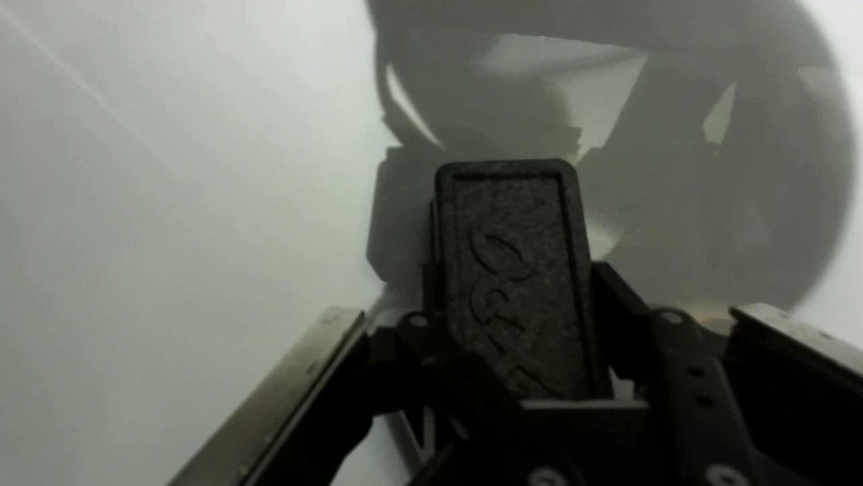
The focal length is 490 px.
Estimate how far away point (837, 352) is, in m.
0.110
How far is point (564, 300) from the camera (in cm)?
14.5
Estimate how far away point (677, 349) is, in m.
0.106
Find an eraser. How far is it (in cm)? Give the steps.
Location: (512, 223)
Edge pixels: (432, 296), (590, 270)
Size in pixels = √((590 − 432)² + (296 − 270)²) = 160 px
Actual size ≈ 4.7 cm
Depth = focal length × actual size / size in pixels = 490 × 4.7 / 160 = 14.4 cm
